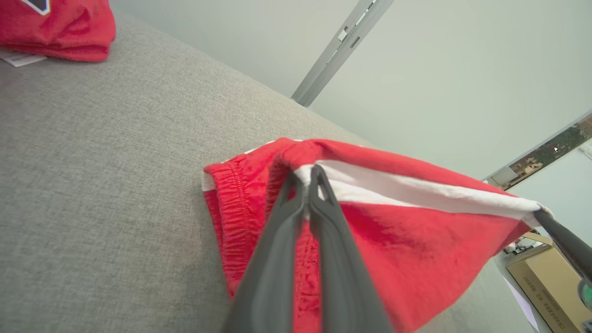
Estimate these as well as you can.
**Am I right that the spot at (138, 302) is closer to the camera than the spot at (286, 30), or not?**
Yes

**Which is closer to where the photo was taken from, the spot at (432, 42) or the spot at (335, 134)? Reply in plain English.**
The spot at (335, 134), it seems.

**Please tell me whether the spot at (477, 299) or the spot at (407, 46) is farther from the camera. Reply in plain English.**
Probably the spot at (407, 46).

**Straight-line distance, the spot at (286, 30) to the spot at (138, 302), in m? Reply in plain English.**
My estimate is 0.639 metres.

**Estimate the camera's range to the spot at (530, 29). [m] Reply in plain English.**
It's 0.651 metres away.

